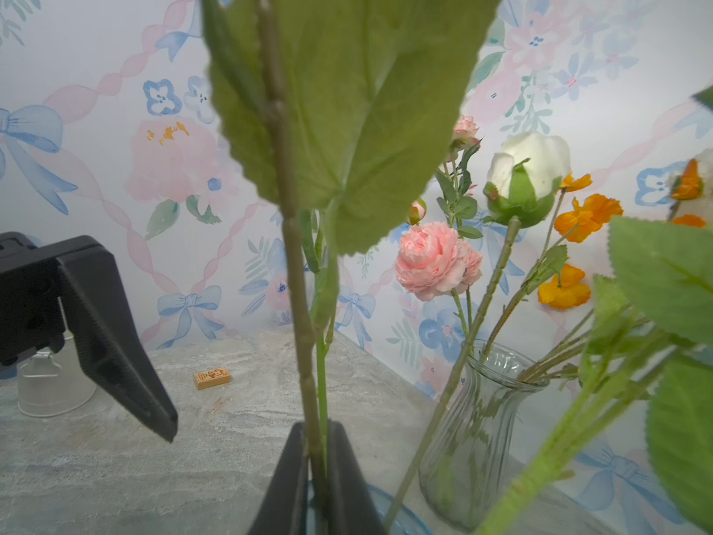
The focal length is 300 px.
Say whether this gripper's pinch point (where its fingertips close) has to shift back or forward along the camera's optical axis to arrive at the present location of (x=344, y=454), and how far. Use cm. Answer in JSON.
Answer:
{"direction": "back", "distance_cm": 1.8}

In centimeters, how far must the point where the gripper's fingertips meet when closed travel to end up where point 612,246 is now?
11.4

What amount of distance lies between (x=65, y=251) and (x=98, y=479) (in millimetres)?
383

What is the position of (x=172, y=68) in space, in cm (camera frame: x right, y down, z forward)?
(-33.2, -33.3, 50.1)

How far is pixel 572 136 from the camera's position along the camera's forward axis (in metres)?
0.540

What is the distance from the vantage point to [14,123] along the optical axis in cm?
38.4

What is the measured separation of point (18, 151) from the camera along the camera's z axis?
39.5cm

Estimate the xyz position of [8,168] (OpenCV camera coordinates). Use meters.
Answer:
(-0.531, -0.141, 0.393)

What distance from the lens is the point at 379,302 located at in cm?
81.5

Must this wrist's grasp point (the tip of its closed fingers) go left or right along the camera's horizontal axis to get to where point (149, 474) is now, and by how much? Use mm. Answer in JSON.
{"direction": "left", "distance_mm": 256}

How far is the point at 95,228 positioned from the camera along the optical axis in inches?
19.36

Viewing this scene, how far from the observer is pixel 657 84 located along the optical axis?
18.79 inches

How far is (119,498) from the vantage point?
12.66 inches

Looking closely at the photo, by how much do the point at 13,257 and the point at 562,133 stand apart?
2.252 ft

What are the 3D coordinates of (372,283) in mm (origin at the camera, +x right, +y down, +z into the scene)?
(37, 40, 828)

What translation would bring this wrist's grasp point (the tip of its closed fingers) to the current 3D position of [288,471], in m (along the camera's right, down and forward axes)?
(-0.005, -0.006, -0.026)

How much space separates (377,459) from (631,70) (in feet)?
2.188

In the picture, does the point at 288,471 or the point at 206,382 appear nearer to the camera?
the point at 288,471

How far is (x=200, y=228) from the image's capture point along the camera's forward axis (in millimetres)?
630

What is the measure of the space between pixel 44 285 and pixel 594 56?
2.360ft

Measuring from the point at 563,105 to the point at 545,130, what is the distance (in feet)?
0.130

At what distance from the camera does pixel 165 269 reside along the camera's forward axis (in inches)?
23.76

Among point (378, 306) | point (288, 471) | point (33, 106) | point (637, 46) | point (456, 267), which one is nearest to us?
point (288, 471)

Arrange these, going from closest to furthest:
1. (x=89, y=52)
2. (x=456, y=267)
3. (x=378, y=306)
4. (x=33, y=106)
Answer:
(x=456, y=267) < (x=33, y=106) < (x=89, y=52) < (x=378, y=306)

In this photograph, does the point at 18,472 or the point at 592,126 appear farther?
the point at 592,126

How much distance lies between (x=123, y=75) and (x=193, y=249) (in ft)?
1.038

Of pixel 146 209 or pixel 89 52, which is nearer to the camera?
pixel 89 52
